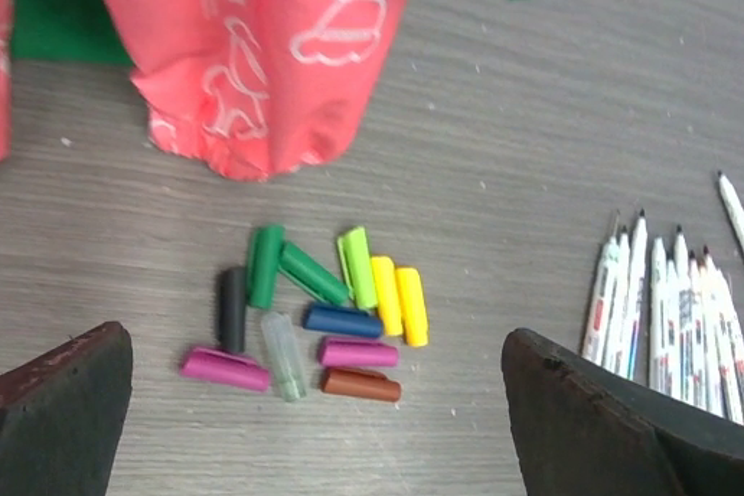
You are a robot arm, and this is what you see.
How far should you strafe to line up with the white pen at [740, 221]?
287 mm to the right.
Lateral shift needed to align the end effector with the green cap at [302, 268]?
9 mm to the left.
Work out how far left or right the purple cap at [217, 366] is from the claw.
48 mm to the left.
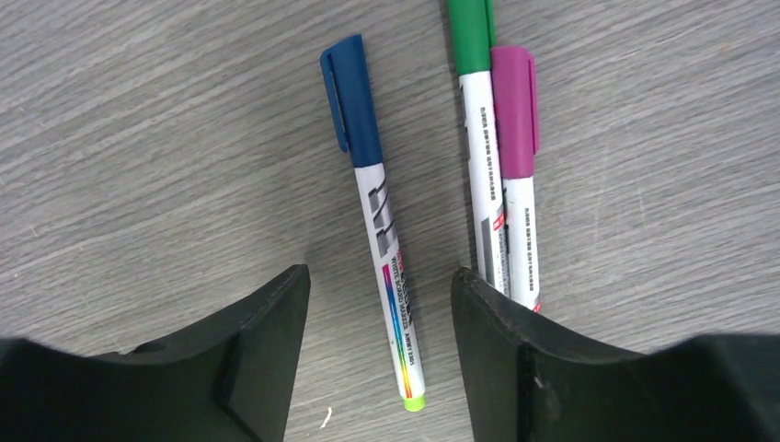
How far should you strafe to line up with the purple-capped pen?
42 mm to the right.
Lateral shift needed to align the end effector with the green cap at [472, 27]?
29 mm to the right.
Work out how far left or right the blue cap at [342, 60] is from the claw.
10 mm to the left.
